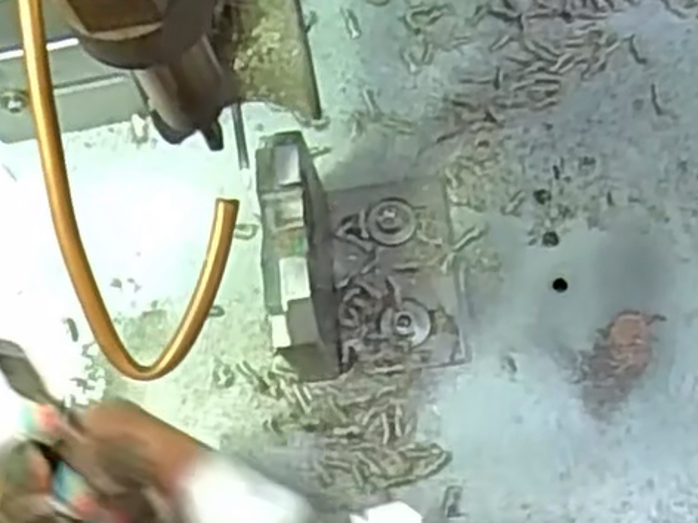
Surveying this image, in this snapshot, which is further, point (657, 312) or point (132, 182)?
point (132, 182)

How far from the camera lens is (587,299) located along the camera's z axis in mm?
237

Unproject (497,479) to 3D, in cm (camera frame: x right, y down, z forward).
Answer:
(3.5, 5.1, 22.5)

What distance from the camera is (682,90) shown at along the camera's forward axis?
253 millimetres

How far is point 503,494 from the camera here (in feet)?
0.734

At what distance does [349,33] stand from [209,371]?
0.339 feet

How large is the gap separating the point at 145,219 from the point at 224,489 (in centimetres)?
10.6

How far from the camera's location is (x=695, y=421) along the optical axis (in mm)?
223

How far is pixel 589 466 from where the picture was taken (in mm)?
223

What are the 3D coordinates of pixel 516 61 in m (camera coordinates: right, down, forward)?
(0.046, -0.055, 0.261)

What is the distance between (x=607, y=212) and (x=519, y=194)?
22 millimetres

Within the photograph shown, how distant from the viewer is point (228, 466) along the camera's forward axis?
17.7cm

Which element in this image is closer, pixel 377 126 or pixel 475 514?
pixel 475 514

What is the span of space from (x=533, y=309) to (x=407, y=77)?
74mm

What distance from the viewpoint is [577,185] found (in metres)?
0.248

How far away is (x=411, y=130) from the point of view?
25.9cm

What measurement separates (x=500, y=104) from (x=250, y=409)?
10.4 centimetres

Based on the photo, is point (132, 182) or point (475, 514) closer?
point (475, 514)

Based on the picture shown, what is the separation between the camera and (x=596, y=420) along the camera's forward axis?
226 millimetres

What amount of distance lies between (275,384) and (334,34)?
0.335 ft

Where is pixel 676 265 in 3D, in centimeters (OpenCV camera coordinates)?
(8.1, 0.1, 23.7)
